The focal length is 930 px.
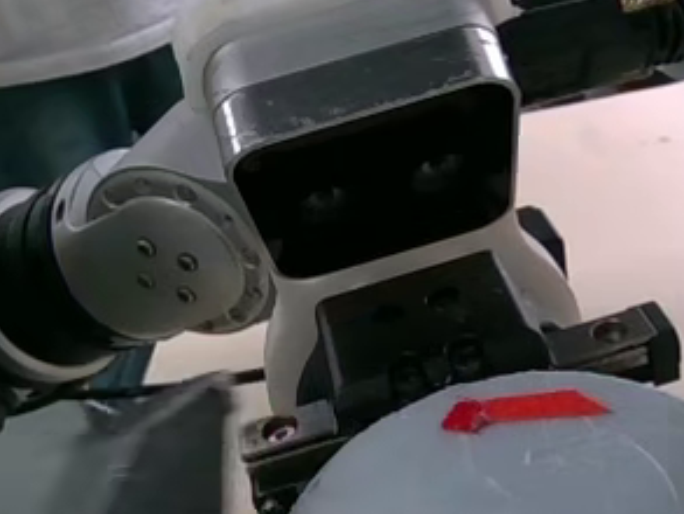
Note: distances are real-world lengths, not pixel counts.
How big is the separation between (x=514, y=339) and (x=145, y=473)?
0.078 metres

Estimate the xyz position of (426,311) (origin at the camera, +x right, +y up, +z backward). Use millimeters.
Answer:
(14, -9, -150)

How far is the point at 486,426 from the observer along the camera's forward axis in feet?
0.312

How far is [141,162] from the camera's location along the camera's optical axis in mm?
249

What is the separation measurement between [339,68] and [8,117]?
3.249 ft

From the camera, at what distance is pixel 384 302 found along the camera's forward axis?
153 mm

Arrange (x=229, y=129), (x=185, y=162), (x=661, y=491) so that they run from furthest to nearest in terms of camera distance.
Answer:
1. (x=185, y=162)
2. (x=229, y=129)
3. (x=661, y=491)

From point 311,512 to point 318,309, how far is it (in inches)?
2.59

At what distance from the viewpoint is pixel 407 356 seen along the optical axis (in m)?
0.144

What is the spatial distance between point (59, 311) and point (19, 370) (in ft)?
0.088

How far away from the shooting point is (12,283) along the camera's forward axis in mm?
276

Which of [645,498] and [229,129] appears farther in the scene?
[229,129]

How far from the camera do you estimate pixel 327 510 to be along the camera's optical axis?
93 millimetres

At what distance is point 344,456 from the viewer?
0.100 metres

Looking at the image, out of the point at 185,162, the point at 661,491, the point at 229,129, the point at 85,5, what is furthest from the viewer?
the point at 85,5

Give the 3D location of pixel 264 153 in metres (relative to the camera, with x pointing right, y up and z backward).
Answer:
(-0.010, 0.014, -0.127)

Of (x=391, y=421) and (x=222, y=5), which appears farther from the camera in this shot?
(x=222, y=5)

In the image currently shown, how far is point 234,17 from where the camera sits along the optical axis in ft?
0.470

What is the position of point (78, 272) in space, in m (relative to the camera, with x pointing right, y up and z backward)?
(-0.075, -0.004, -0.267)

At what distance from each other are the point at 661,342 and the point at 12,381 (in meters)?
0.219

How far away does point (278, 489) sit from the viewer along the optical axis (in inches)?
5.36

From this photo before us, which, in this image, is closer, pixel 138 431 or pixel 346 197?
pixel 138 431
